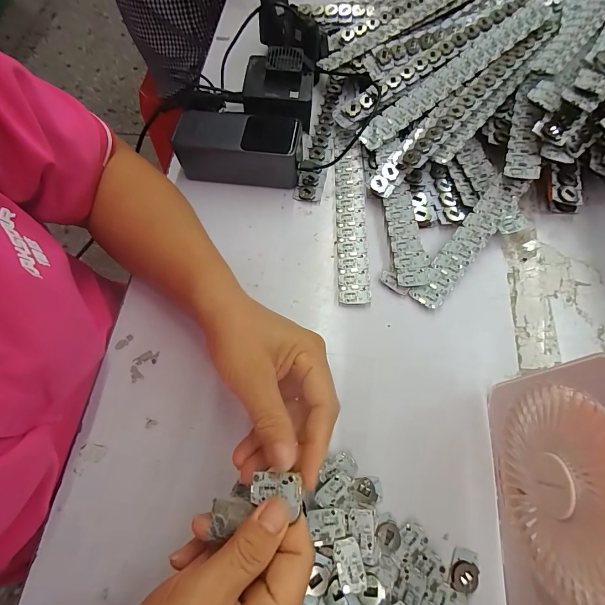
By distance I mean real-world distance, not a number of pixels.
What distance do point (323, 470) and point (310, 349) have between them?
10.9cm

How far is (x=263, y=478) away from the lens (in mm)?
196

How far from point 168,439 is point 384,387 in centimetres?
18.7

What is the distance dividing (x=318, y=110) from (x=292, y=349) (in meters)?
0.334

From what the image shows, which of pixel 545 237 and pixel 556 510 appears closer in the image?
pixel 556 510

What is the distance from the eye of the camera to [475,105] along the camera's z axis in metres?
0.346

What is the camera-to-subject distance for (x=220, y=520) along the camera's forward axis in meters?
0.190

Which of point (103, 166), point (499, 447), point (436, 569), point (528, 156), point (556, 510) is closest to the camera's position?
point (556, 510)

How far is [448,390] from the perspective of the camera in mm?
286

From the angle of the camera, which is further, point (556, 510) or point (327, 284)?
point (327, 284)

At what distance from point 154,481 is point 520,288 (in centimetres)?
36.7

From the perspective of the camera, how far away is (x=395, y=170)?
350 mm

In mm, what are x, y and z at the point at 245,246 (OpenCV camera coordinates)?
(-59, -58, 346)

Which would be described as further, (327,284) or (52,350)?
(327,284)

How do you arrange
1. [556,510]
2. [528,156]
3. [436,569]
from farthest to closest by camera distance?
[528,156]
[436,569]
[556,510]

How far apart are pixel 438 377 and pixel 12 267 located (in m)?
0.317

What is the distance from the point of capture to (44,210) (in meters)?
0.265

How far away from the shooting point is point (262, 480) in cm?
19.6

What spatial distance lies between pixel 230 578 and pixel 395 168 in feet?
1.173

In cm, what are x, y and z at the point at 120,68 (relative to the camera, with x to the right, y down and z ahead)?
(-94.3, -121.2, 172.5)

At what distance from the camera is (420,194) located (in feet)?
1.146

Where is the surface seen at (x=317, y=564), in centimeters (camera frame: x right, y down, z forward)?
(1.1, 18.2, 23.1)

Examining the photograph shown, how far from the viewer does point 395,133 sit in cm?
37.1
